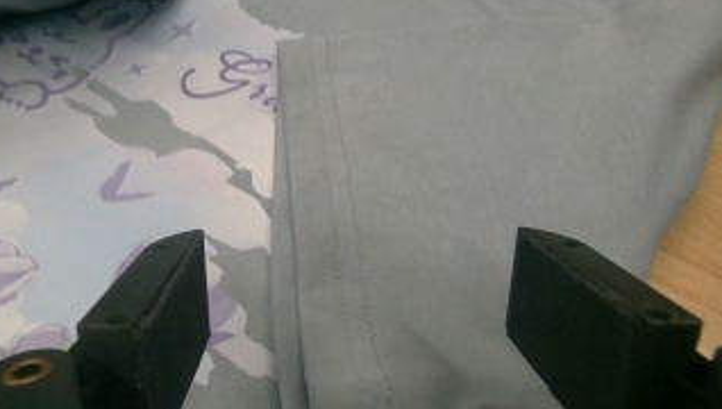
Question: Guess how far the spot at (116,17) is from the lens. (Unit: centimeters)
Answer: 19.2 centimeters from the camera.

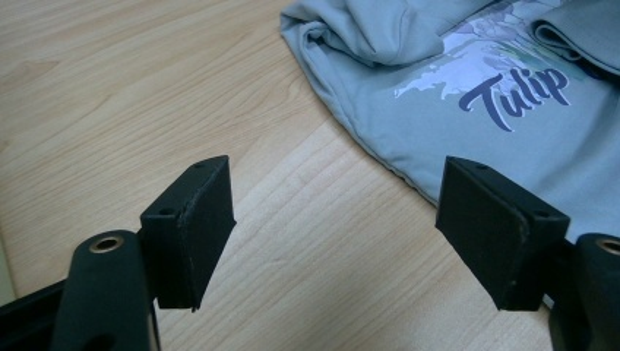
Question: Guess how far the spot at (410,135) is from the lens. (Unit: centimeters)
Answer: 18.8 centimeters from the camera.

